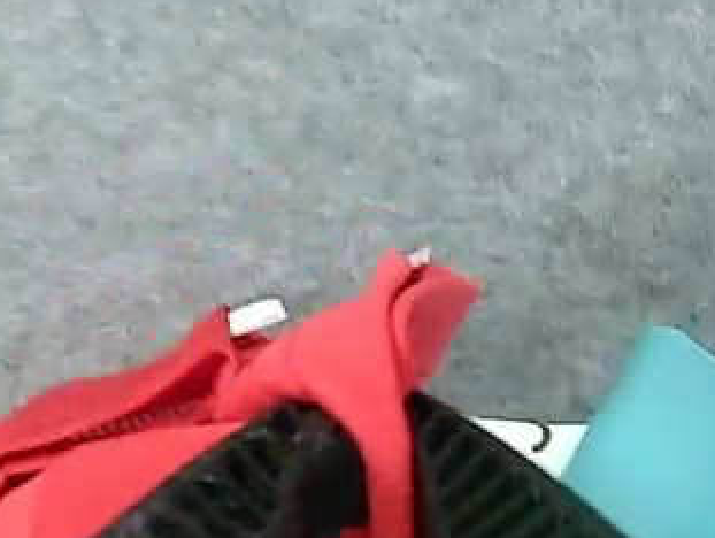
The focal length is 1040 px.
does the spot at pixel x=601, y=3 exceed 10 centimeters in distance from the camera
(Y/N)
Y
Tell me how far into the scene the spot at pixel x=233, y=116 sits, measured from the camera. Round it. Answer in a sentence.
Measured from the camera, the spot at pixel x=233, y=116 is 31 centimeters away.
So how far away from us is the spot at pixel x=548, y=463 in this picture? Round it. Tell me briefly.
The spot at pixel x=548, y=463 sits 26 centimeters from the camera.
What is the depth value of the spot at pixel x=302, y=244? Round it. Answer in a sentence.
The distance between the lens and the spot at pixel x=302, y=244 is 30 centimeters.
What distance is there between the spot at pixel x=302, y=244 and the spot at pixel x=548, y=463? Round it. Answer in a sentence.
The actual distance between the spot at pixel x=302, y=244 and the spot at pixel x=548, y=463 is close to 9 centimeters.
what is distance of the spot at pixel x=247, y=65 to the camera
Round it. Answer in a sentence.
The estimated depth of the spot at pixel x=247, y=65 from the camera is 31 centimeters.
